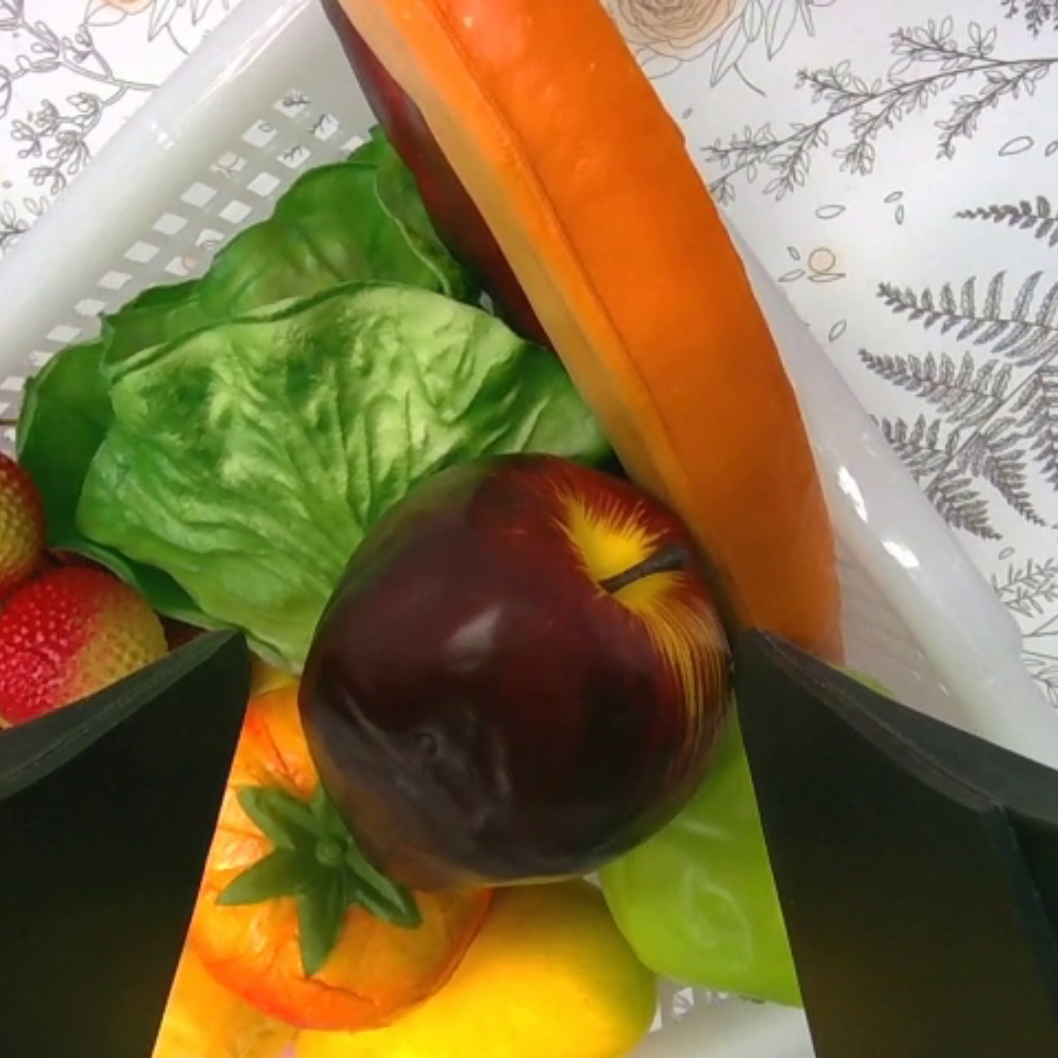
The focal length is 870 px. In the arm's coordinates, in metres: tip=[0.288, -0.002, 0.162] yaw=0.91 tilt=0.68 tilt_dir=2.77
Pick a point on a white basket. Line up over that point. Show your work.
White basket: at (263, 104)
Spot straight below the gripper: (488, 649)
Offset right in the picture ≈ -0.062 m
Offset up in the picture ≈ 0.103 m
Picture right, in the arm's axes = (cos(yaw), sin(yaw)) = (cos(0.91), sin(0.91)) = (0.614, 0.790)
Picture up, in the arm's axes = (-sin(yaw), cos(yaw)) = (-0.790, 0.614)
Move = offset right * picture right + offset up * picture up = -0.062 * (0.614, 0.790) + 0.103 * (-0.790, 0.614) = (-0.119, 0.014) m
Target = tip + move = (0.288, -0.002) + (-0.119, 0.014) = (0.169, 0.012) m
Distance to move = sqrt((-0.119)^2 + 0.014^2) = 0.120 m
Already lined up (within 0.02 m)? 0.120 >= 0.02, so no
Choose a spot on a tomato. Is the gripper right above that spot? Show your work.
Tomato: at (292, 902)
Spot straight below the gripper: (488, 649)
Offset right in the picture ≈ -0.045 m
Offset up in the picture ≈ -0.063 m
Picture right, in the arm's axes = (cos(yaw), sin(yaw)) = (cos(0.91), sin(0.91)) = (0.614, 0.790)
Picture up, in the arm's axes = (-sin(yaw), cos(yaw)) = (-0.790, 0.614)
Move = offset right * picture right + offset up * picture up = -0.045 * (0.614, 0.790) + (-0.063) * (-0.790, 0.614) = (0.022, -0.074) m
Target = tip + move = (0.288, -0.002) + (0.022, -0.074) = (0.310, -0.076) m
Distance to move = sqrt(0.022^2 + (-0.074)^2) = 0.077 m
Lined up (within 0.02 m)? 0.077 >= 0.02, so no
